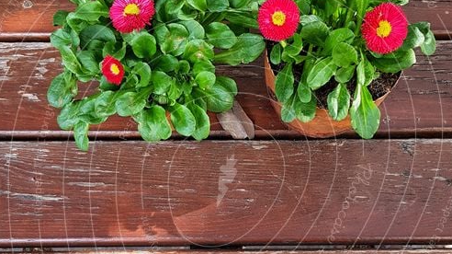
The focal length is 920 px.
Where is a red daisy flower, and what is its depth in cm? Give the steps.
Pixel: (384, 28)
Opposite edges: (377, 52), (391, 3)
Span in pixels = √((391 - 377)² + (52 - 3)²) = 51 px
Real span ≈ 4.1 cm
Distance from the camera = focal length · real span / span in pixels = 920 · 4.1 / 51 = 74.0 cm
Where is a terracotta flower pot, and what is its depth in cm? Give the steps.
Pixel: (319, 119)
Opposite edges: (267, 91), (353, 131)
Span in pixels = √((353 - 267)² + (131 - 91)²) = 95 px
Real span ≈ 8.9 cm
Distance from the camera = focal length · real span / span in pixels = 920 · 8.9 / 95 = 86.2 cm
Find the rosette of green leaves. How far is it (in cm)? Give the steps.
Pixel: (152, 51)
Opposite edges: (48, 95), (255, 5)
Span in pixels = √((255 - 48)² + (95 - 5)²) = 226 px
Real span ≈ 19.8 cm
Distance from the camera = focal length · real span / span in pixels = 920 · 19.8 / 226 = 80.6 cm
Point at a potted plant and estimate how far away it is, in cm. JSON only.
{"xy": [337, 27], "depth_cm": 79.4}
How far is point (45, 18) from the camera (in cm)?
93.0
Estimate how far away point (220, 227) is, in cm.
89.9
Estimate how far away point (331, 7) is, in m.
0.780
